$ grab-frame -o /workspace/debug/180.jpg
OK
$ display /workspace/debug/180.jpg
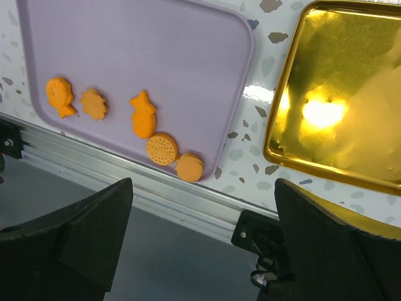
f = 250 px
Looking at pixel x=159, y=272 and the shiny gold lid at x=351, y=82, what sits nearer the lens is the shiny gold lid at x=351, y=82.
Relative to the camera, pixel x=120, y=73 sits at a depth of 32.2cm.
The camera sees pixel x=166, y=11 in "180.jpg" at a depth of 27.2cm.
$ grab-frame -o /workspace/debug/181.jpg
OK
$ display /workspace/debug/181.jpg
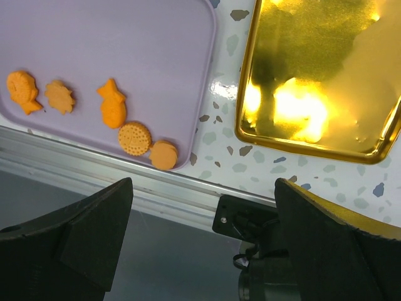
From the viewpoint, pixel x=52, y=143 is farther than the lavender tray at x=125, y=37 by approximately 9.8cm.
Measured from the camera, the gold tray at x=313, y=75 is 26.5cm away.
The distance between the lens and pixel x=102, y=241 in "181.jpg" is 10.6cm.
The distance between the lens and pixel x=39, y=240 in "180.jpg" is 6.6cm.
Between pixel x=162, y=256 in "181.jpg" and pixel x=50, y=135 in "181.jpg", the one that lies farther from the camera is pixel x=162, y=256 in "181.jpg".
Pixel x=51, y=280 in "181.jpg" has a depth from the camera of 7.1cm.
